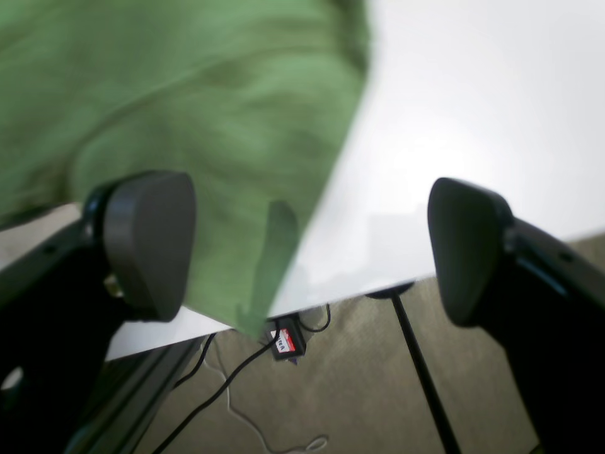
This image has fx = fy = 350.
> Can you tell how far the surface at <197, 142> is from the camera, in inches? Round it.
It's 8in away.
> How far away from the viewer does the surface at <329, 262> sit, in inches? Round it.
Estimated at 9in.
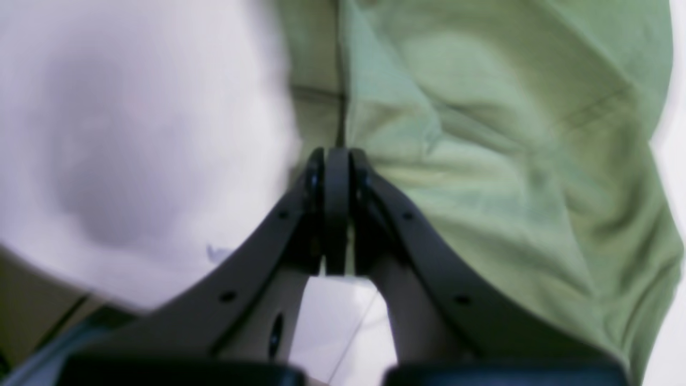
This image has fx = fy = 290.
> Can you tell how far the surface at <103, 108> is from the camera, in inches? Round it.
It's 8in away.
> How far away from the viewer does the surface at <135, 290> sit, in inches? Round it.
Estimated at 9in.
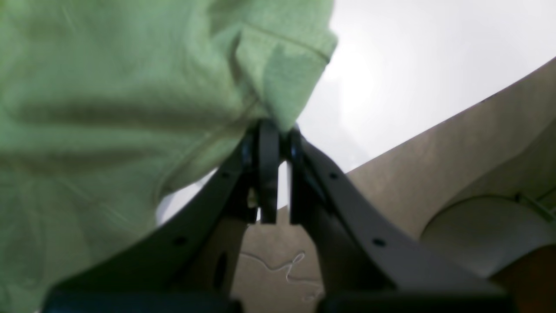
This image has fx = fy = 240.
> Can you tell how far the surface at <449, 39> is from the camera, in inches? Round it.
It's 7in away.
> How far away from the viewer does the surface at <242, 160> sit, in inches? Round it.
Estimated at 4in.
